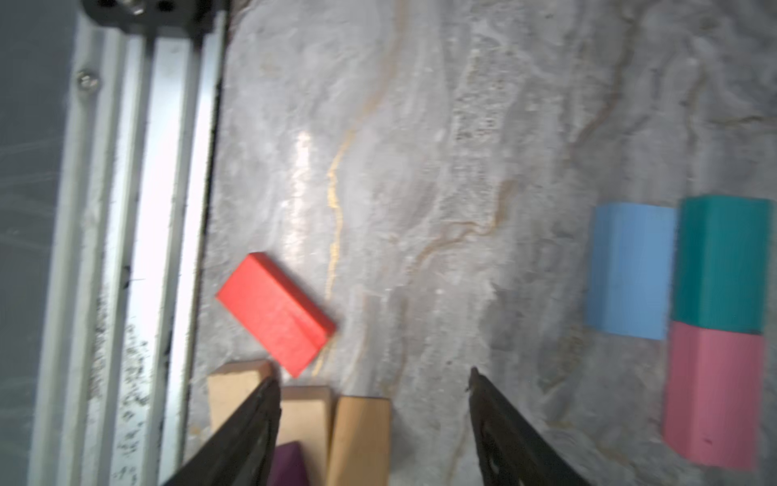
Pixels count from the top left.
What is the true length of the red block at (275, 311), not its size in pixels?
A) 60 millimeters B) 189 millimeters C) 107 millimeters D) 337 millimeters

A

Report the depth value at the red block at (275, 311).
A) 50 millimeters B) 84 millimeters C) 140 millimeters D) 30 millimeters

C

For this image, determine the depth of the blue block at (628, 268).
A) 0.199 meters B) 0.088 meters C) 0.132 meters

C

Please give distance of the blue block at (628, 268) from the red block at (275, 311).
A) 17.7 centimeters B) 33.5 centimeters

A

